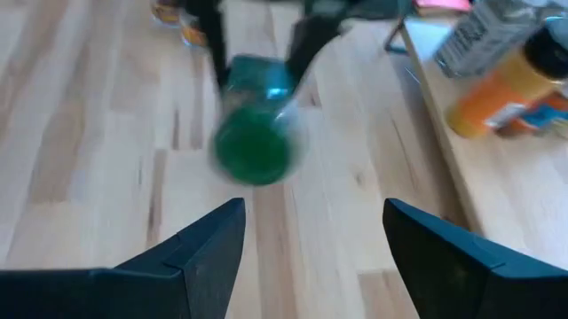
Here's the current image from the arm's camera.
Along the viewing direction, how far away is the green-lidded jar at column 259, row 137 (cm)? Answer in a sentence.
Its depth is about 15.5cm.
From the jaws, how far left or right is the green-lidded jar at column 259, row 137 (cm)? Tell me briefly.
Approximately 2.6cm to the left.
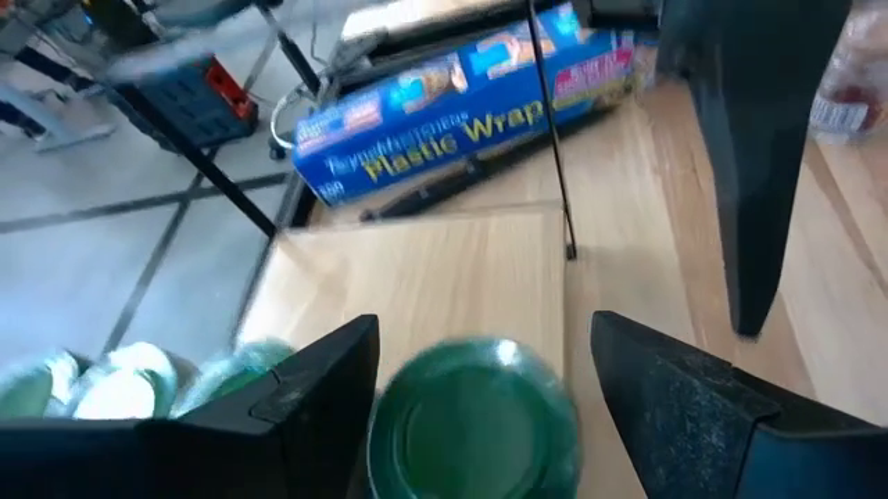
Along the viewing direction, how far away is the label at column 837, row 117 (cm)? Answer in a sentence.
Its depth is about 25.2cm.
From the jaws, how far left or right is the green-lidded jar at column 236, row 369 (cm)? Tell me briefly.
Approximately 6.8cm to the left.
